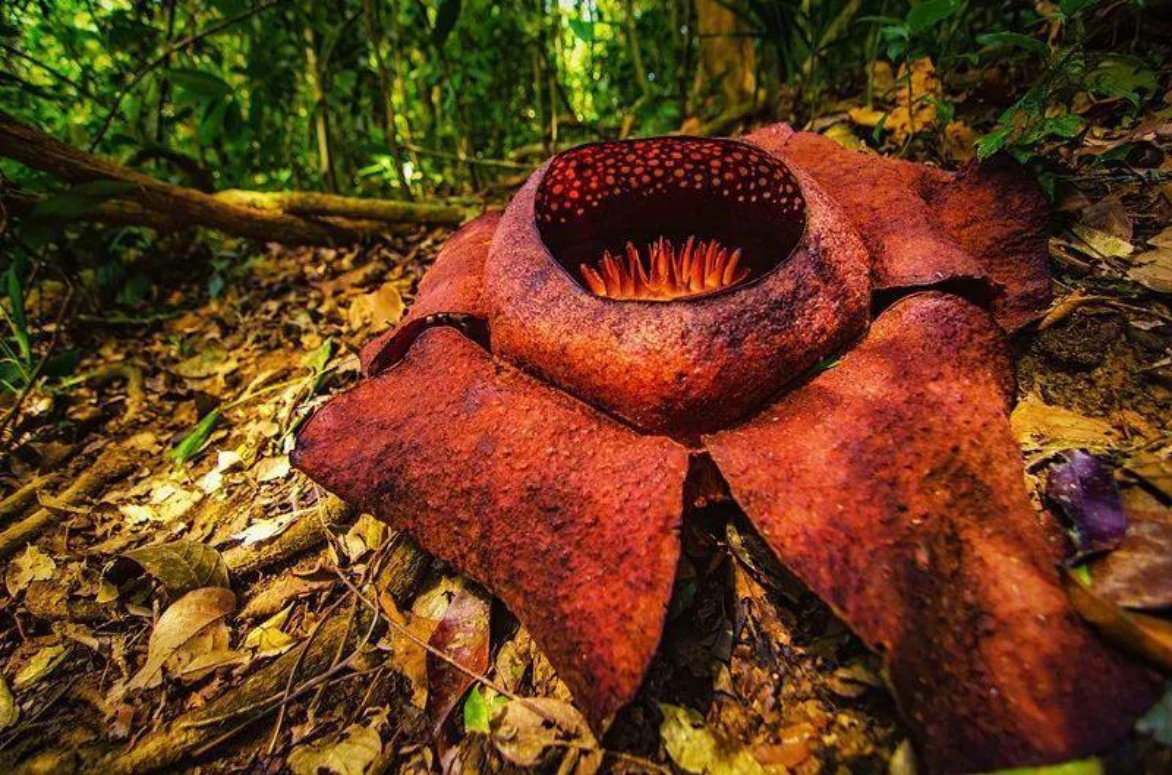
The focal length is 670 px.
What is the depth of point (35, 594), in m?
0.585
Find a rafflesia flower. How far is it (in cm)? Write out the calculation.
Position in the image: (742, 390)
Edge pixels: (413, 308), (1152, 677)
Size in pixels = sqrt((1152 - 413)**2 + (677 - 308)**2) = 826 px
Actual size ~ 54.1 cm
Depth = focal length * actual size / size in pixels = 670 * 54.1 / 826 = 43.9 cm
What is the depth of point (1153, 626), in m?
0.351
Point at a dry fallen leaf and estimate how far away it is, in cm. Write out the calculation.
Position in the image: (457, 648)
Edge pixels: (434, 728), (478, 586)
Size in pixels = sqrt((478 - 434)**2 + (728 - 586)**2) = 149 px
Actual size ~ 10.7 cm
Depth = focal length * actual size / size in pixels = 670 * 10.7 / 149 = 48.1 cm
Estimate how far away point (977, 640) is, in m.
0.357
